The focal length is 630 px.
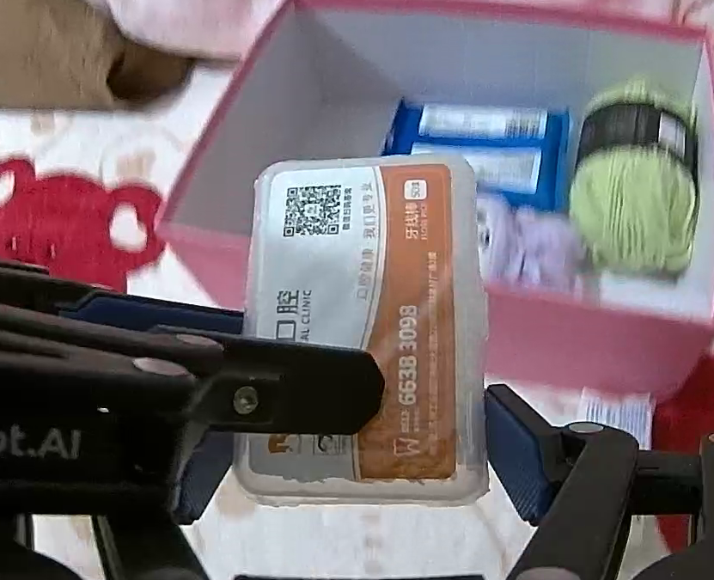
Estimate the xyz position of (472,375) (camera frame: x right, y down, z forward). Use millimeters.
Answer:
(24, 18, 131)

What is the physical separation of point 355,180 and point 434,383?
0.168 ft

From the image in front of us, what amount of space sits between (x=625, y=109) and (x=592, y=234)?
7.9cm

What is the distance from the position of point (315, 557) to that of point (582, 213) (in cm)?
24.5

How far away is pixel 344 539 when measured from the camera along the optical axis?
328 mm

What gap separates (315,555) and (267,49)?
0.312 metres

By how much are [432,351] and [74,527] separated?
323mm

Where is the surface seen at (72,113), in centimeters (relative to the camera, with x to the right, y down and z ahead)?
(-26.9, -16.3, 54.3)

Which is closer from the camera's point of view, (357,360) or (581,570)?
(581,570)

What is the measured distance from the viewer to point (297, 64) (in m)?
0.439

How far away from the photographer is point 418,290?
13.8cm

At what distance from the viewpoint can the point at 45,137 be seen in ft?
1.768

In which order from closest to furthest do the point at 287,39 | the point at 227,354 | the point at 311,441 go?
the point at 227,354
the point at 311,441
the point at 287,39

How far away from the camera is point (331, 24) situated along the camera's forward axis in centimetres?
41.8

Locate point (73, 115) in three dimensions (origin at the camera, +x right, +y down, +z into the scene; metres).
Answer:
(-0.267, -0.161, 0.543)

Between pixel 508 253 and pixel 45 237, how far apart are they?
14.38 inches

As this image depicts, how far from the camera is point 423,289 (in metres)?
0.137

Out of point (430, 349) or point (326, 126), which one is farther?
point (326, 126)

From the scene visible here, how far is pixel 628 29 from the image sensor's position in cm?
34.3

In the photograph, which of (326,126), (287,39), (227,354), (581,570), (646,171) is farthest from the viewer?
(326,126)

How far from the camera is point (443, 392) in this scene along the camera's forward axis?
5.11 inches

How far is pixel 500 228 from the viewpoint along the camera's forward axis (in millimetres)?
366
